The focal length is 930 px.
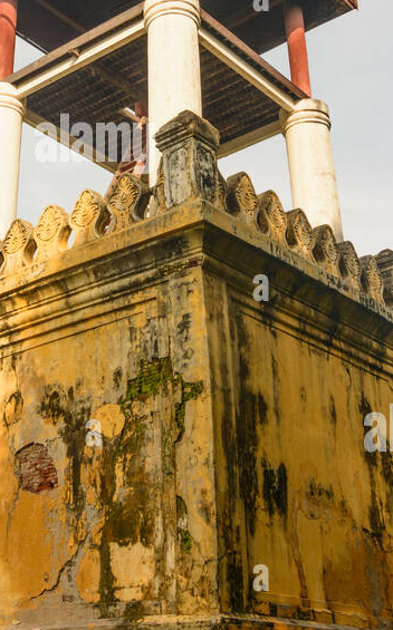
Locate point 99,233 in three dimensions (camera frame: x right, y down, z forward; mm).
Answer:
(-706, -599, 6790)

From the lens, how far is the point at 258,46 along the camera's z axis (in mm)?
19259

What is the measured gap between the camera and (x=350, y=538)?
7.13 meters

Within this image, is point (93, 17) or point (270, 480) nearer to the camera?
point (270, 480)

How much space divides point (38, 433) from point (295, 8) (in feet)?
43.2

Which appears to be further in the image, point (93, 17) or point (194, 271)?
point (93, 17)

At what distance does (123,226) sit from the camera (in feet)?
21.5

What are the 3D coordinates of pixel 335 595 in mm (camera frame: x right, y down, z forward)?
(913, 1865, 6739)

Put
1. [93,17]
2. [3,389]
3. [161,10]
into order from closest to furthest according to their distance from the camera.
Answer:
[3,389], [161,10], [93,17]

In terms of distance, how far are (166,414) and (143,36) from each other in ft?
34.1

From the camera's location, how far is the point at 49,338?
6.96 m

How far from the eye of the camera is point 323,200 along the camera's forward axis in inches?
611

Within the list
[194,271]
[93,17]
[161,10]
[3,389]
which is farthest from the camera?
[93,17]

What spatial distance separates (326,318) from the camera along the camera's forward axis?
742 cm

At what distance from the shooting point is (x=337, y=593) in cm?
677

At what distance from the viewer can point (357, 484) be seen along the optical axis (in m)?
7.43

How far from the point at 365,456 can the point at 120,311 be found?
2451 mm

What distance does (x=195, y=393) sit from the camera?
19.0 ft

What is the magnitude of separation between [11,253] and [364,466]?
321 centimetres

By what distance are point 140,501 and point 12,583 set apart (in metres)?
1.32

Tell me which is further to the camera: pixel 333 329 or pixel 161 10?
pixel 161 10

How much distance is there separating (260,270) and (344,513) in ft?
6.21

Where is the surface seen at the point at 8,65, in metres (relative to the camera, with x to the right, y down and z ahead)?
(-3.33, -4.44, 16.02)
